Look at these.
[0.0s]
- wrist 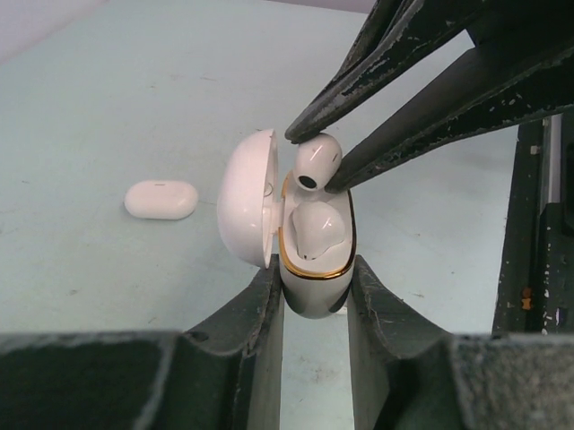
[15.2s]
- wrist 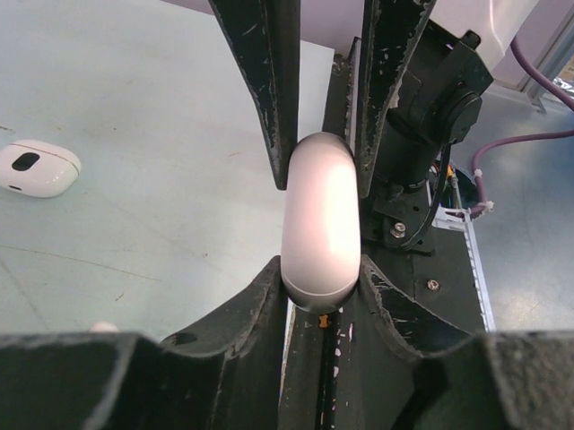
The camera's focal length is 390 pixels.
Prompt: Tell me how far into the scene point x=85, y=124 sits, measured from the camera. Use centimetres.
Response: 36.8 cm.

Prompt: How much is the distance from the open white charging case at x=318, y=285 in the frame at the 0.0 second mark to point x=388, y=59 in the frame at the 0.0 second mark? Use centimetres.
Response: 6.2 cm.

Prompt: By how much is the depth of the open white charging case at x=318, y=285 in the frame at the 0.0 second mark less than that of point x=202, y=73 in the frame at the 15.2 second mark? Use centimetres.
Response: 35.4 cm.

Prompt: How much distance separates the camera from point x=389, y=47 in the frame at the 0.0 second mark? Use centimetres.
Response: 9.4 cm.

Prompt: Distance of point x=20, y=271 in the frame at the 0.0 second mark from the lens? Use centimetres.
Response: 35.3 cm.

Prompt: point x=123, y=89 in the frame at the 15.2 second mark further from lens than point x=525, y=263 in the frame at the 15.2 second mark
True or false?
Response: True.

